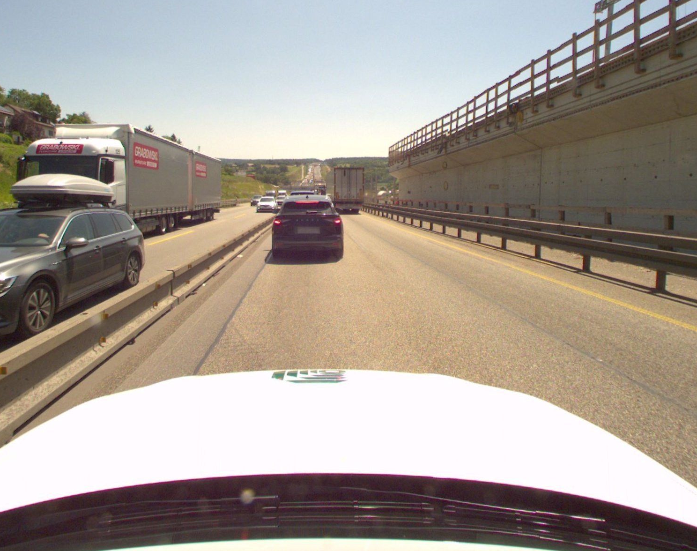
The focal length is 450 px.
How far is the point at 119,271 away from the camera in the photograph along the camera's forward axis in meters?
7.06

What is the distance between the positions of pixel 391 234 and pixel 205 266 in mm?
11056

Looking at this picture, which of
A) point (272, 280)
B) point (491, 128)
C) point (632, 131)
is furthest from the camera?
point (491, 128)

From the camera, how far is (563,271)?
32.3 ft

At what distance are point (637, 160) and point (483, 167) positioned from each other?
39.0 feet

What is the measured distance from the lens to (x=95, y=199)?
23.3ft

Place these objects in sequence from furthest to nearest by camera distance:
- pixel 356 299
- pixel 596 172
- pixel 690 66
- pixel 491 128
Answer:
pixel 491 128, pixel 596 172, pixel 690 66, pixel 356 299

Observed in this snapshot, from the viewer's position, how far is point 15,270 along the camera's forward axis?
16.3ft

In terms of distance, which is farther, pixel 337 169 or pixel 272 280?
pixel 337 169

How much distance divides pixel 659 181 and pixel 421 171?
25.4 m

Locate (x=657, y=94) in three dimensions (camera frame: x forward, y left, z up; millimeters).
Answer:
(11487, -7548, 4455)

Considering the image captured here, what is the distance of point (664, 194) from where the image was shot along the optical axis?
12937 mm

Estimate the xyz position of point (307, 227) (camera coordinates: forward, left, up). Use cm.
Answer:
(1052, 102, 111)

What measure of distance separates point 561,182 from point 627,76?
19.2 feet

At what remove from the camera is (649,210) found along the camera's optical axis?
37.0 ft

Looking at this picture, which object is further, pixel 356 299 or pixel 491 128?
pixel 491 128

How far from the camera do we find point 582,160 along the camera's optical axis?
16356 millimetres

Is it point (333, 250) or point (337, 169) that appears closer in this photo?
point (333, 250)

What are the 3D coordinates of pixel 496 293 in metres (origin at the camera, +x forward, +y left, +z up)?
(7.41, -2.21, -0.23)

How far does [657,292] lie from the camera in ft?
25.8

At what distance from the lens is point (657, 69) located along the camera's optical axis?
438 inches

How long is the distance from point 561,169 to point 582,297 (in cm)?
1218

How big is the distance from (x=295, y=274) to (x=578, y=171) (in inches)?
487
